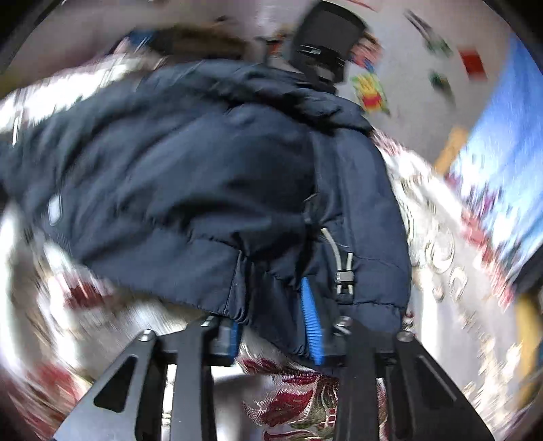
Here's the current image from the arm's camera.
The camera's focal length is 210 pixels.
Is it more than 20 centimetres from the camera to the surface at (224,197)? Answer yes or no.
No.
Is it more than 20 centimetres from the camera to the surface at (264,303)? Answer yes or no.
No.
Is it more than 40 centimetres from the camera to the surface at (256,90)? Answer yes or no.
No.
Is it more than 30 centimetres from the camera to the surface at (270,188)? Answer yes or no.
No.
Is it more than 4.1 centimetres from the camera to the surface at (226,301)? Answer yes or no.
Yes.
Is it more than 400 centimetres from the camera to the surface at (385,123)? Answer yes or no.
No.
